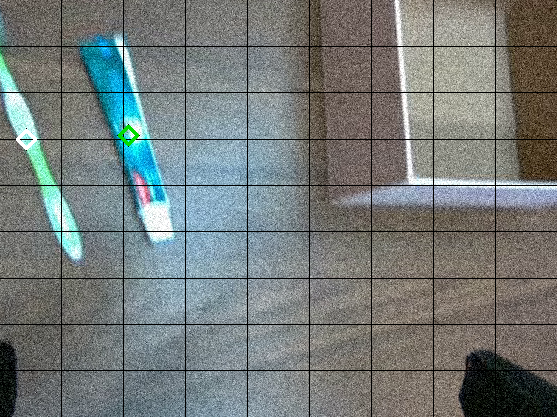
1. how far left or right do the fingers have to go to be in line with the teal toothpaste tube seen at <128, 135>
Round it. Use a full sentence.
The lateral shift required before the jaws line up with the teal toothpaste tube seen at <128, 135> is 7 cm to the left.
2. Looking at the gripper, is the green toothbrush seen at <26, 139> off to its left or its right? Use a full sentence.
Compared with the jaws, the green toothbrush seen at <26, 139> is off to the left.
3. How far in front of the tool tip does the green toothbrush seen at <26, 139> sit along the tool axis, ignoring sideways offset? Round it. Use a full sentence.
Only counting the approach direction, the green toothbrush seen at <26, 139> is forward of the fingertip plane by 21 cm.
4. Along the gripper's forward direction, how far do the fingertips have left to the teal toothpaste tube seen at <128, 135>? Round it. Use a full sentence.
The remaining forward travel before the fingers are even with the teal toothpaste tube seen at <128, 135> is 22 cm.
